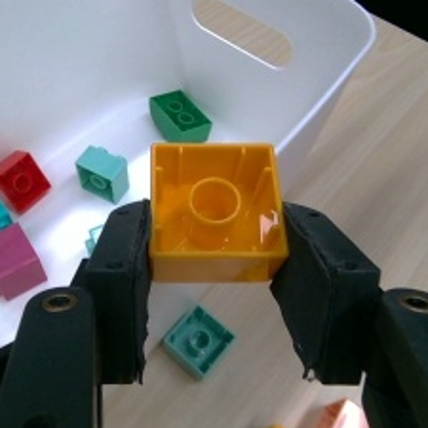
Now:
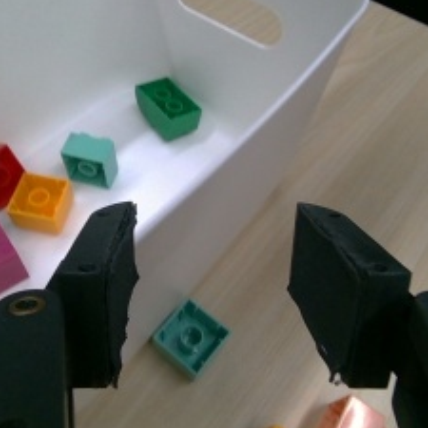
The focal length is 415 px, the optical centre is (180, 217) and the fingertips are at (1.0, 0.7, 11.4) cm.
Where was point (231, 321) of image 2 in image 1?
[237, 326]
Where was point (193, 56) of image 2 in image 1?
[206, 71]
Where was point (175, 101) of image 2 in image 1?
[187, 114]
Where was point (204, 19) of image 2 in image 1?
[219, 39]
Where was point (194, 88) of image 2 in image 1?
[206, 102]
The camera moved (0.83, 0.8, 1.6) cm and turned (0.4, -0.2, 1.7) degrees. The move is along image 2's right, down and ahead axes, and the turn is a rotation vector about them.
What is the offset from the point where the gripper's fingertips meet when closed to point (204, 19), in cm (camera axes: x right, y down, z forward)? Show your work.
Same point in image 1: (219, 39)
Lens distortion: small
Corrected for the turn = (219, 39) rotated by (-0.4, 0.2, -1.7) degrees = (215, 41)
Disparity in y = 41 − 19 = 22 px
Pixels from centre = 41 − 217 = -176 px
Depth = (focal length × move down − pixels from centre × move ahead) ÷ disparity = (415 × 0.8 − (-176) × 1.6) ÷ 22 = (332 − (-281.6)) ÷ 22 = 613.6 ÷ 22 = 27.9 cm
Right of the camera = (x − centre x) × depth ÷ focal length = (204 − 180) × 27.9 ÷ 415 = 1.6 cm
Down from the camera = (y − centre y) × depth ÷ focal length = (19 − 217) × 27.9 ÷ 415 = -13.3 cm
Offset = (right, down, depth) − fingertips = (1.6, -13.3, 27.9) − (1.0, 0.7, 11.4) = (0.6, -14.0, 16.5) cm
If I closed now, would that point be between the fingertips? no
